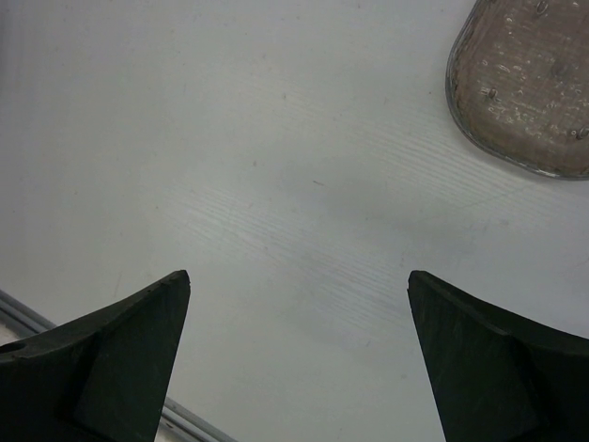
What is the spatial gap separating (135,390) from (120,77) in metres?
0.361

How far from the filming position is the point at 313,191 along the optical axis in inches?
12.56

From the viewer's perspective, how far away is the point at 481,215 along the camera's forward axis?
10.89 inches

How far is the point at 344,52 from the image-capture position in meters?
0.302

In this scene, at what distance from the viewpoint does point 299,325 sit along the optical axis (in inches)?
13.08

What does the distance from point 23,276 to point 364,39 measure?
1.523 feet

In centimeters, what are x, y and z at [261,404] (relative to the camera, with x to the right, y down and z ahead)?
(-3.2, 17.6, 35.1)

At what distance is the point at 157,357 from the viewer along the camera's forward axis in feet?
0.386

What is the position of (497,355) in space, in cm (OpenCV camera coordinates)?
(4.6, 3.1, 8.2)

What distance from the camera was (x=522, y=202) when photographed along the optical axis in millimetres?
267

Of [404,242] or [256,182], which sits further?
[256,182]

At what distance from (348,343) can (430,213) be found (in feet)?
0.429

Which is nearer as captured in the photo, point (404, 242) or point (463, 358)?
point (463, 358)

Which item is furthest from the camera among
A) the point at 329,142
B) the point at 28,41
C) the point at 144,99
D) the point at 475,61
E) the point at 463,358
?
the point at 28,41

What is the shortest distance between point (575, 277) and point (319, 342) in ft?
0.668

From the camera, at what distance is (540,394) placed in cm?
6.7

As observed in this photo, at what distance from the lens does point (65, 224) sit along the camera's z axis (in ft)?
1.369

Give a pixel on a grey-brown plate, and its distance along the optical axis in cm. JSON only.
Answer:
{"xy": [532, 86], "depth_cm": 25.2}
